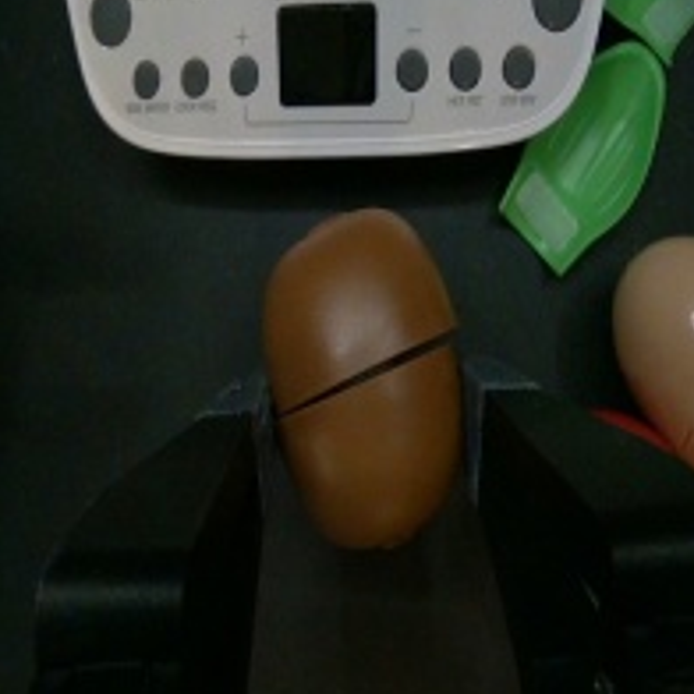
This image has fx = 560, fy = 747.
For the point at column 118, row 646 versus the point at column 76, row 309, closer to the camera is the point at column 118, row 646.
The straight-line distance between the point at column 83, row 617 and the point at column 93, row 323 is 13 centimeters.
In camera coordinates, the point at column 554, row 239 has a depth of 18 centimeters.
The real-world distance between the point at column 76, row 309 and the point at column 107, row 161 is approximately 4 centimeters.
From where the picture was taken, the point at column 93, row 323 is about 19 centimeters away.
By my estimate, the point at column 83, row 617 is 7 centimeters from the camera.
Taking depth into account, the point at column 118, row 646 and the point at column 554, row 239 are 15 centimeters apart.
